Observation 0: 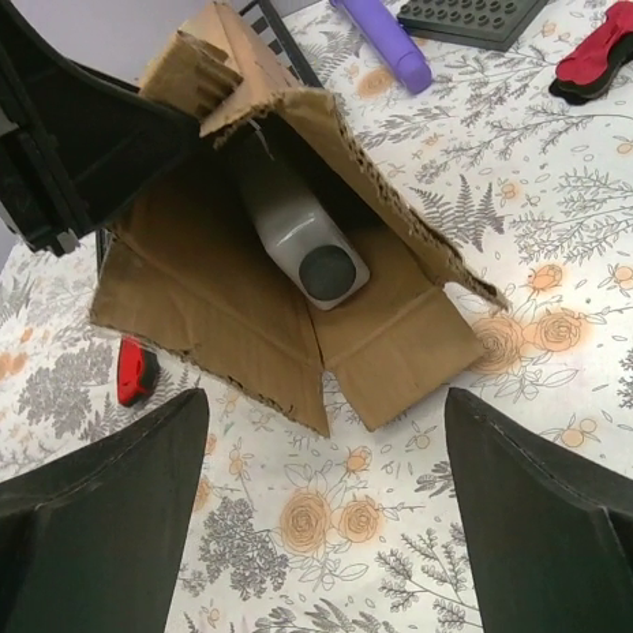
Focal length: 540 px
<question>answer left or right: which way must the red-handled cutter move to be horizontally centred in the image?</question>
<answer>right</answer>
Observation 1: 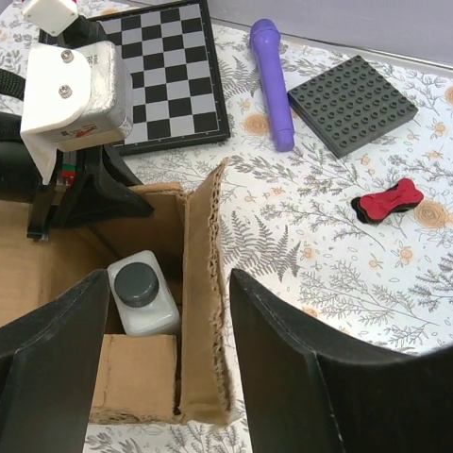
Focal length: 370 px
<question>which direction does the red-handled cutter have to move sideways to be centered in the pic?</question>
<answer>left</answer>
